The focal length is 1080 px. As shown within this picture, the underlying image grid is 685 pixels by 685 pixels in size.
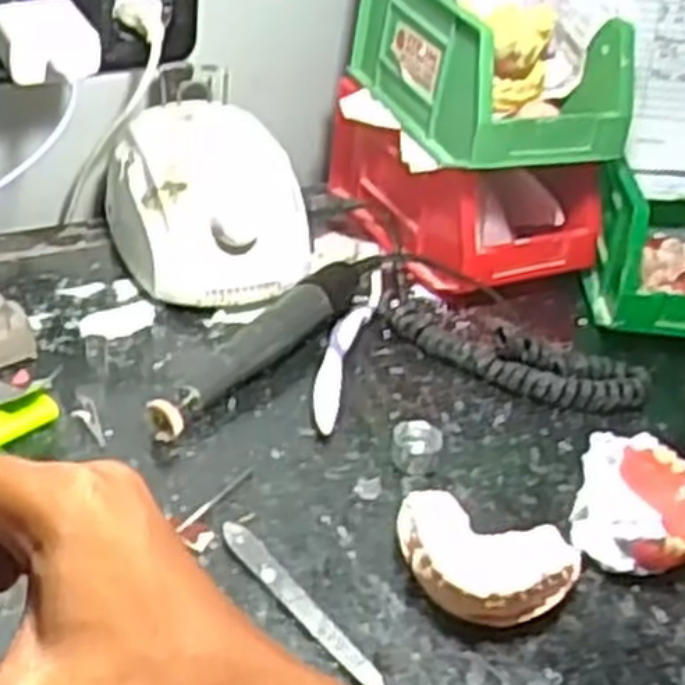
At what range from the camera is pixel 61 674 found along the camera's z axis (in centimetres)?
27.8

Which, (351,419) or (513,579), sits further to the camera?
(351,419)

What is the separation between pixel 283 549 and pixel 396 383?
0.452 feet

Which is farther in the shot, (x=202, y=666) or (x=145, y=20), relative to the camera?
(x=145, y=20)

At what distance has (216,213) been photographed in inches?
24.01

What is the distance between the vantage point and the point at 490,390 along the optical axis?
23.61 inches

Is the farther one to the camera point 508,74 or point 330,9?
point 330,9

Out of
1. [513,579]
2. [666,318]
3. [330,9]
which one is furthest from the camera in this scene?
[330,9]

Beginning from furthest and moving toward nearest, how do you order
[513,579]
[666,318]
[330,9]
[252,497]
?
[330,9], [666,318], [252,497], [513,579]

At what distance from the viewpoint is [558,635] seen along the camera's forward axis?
47.1 centimetres

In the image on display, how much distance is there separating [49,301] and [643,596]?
14.04 inches

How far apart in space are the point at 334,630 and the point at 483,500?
114 mm

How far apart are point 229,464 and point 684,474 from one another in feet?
0.706

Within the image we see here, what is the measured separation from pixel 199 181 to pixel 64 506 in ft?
1.128

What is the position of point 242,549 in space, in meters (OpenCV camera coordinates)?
(-0.045, 0.092, 0.481)

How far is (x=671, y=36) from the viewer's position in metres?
0.696

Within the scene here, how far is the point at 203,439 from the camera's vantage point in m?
0.545

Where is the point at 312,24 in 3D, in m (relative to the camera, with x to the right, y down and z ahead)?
(-0.020, -0.217, 0.727)

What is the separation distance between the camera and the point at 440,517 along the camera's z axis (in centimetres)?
48.7

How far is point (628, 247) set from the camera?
0.626m

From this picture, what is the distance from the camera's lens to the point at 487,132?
582 millimetres

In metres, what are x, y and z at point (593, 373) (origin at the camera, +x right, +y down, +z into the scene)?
(0.136, 0.017, 0.604)
